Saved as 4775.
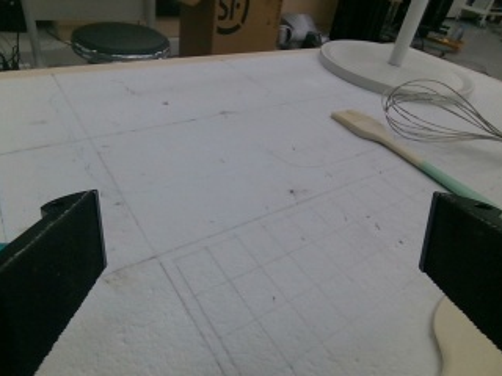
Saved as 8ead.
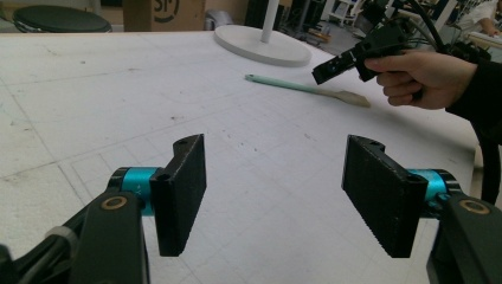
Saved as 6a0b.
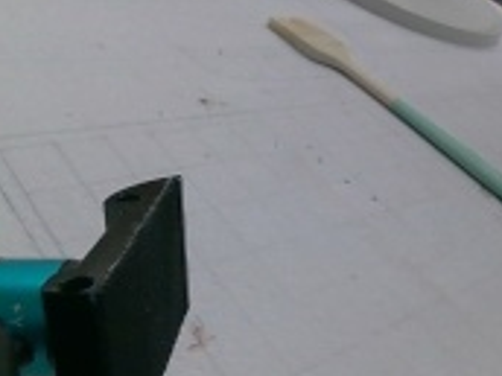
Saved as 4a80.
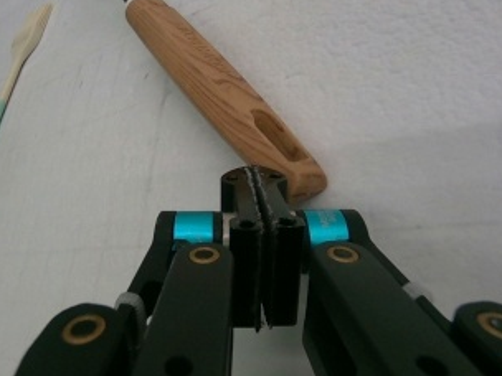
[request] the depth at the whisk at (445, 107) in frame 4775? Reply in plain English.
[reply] The camera's distance to the whisk at (445, 107) in frame 4775 comes out to 0.417 m.
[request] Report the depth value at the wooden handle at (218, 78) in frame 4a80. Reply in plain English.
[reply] The depth of the wooden handle at (218, 78) in frame 4a80 is 0.109 m.
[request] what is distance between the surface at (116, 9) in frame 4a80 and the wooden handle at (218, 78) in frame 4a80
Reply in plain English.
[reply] The segment joining the surface at (116, 9) in frame 4a80 and the wooden handle at (218, 78) in frame 4a80 has a length of 0.156 m.
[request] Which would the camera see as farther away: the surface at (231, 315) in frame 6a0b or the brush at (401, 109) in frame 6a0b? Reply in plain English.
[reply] Depth comparison of the surface at (231, 315) in frame 6a0b and the brush at (401, 109) in frame 6a0b: the farther is the brush at (401, 109) in frame 6a0b.
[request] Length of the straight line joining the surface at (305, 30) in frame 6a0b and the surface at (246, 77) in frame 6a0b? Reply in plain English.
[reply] The vector from the surface at (305, 30) in frame 6a0b to the surface at (246, 77) in frame 6a0b has a length of 0.090 m.
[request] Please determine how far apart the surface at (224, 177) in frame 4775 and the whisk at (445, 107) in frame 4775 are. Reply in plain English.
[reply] The straight-line distance between the surface at (224, 177) in frame 4775 and the whisk at (445, 107) in frame 4775 is 0.318 m.
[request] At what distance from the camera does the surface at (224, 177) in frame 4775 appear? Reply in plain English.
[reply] Relative to the camera, the surface at (224, 177) in frame 4775 sits at a depth of 0.239 m.
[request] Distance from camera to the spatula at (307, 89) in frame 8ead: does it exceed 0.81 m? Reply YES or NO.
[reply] NO
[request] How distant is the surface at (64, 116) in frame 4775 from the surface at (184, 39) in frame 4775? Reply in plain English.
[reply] The distance of the surface at (184, 39) in frame 4775 from the surface at (64, 116) in frame 4775 is about 1.693 m.
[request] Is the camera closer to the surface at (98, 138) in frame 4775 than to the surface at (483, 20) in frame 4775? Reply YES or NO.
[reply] YES
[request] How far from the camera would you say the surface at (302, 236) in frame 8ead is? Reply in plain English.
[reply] The z-distance from the camera to the surface at (302, 236) in frame 8ead is 0.181 m.
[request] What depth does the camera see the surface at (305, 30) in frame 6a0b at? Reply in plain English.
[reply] The camera's distance to the surface at (305, 30) in frame 6a0b comes out to 0.398 m.
